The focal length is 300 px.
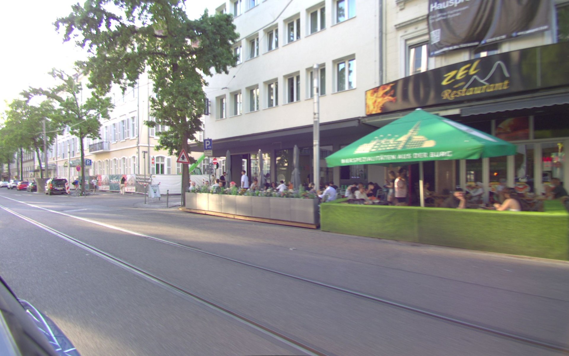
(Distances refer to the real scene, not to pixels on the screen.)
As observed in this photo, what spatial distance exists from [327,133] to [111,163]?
30.8 metres

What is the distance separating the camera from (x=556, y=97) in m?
7.57

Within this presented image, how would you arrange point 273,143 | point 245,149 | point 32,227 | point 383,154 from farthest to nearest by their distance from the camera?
point 245,149 > point 273,143 > point 32,227 > point 383,154

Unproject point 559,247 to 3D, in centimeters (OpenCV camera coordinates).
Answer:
(517, 126, 547)

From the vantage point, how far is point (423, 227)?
693 centimetres

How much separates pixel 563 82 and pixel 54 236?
46.0 feet

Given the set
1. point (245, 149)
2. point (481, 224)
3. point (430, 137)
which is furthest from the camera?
point (245, 149)

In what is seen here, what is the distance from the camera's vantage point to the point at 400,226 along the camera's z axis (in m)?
7.36

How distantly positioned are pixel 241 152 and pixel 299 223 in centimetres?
1107

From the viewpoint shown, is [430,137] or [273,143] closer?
[430,137]

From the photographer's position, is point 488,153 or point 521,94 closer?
point 488,153

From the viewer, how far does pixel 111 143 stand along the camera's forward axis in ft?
115

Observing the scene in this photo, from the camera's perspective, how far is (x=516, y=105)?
8.11 meters

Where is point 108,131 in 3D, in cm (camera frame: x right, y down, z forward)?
(-2066, -536, 3571)

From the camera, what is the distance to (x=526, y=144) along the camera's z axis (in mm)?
10095

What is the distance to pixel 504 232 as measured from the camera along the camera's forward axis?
19.5 ft

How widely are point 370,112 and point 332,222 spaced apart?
271 inches

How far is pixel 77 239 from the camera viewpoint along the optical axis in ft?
25.3

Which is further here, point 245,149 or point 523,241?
point 245,149

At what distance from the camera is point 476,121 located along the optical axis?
1088 centimetres

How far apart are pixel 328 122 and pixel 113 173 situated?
30.2 meters

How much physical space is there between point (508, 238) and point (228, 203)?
29.4ft

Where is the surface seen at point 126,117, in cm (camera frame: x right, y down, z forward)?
(-1670, -627, 3222)
